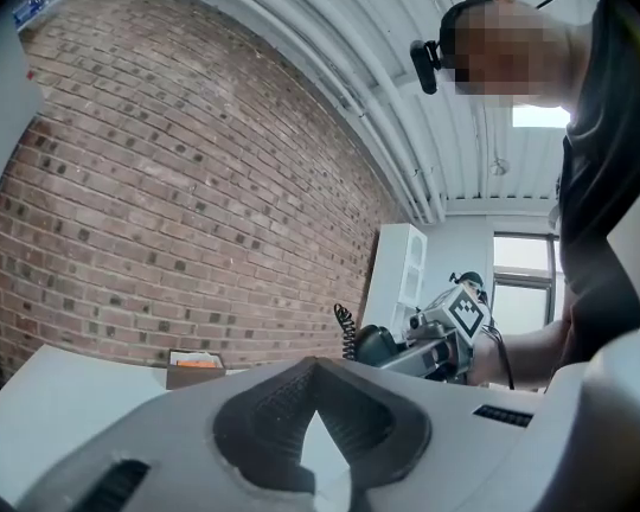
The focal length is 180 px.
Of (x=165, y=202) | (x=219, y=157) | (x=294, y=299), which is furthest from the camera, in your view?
(x=294, y=299)

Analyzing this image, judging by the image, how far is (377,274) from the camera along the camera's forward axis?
1482mm

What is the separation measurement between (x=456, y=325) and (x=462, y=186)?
2.849m

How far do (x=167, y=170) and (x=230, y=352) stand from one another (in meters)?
0.808

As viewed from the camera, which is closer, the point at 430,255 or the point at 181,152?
the point at 181,152

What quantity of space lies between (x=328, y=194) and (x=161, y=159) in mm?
932

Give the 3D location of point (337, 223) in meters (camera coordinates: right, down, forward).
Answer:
(0.120, -0.228, 1.237)

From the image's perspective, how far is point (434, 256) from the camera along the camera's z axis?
7.795ft

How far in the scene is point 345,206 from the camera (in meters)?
1.306

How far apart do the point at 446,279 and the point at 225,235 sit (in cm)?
263.2

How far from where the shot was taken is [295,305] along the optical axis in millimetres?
982

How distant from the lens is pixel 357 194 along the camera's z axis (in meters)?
1.423

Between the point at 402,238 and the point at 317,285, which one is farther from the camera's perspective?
the point at 402,238

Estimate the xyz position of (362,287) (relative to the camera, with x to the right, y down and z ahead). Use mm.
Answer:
(367, 271, 1516)

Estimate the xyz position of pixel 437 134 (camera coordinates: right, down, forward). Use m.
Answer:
(1.233, -1.290, 1.505)

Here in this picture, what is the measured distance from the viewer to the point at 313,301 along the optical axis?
1.087 m

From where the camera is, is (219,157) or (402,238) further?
(402,238)

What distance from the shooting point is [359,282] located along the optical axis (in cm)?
148.5

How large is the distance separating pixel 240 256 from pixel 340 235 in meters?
0.737

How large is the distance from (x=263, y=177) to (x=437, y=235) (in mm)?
2623

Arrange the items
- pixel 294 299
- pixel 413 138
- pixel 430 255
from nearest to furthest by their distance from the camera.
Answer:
pixel 294 299, pixel 413 138, pixel 430 255

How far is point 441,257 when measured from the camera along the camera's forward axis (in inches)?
90.86

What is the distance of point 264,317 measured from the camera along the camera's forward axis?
0.835 m
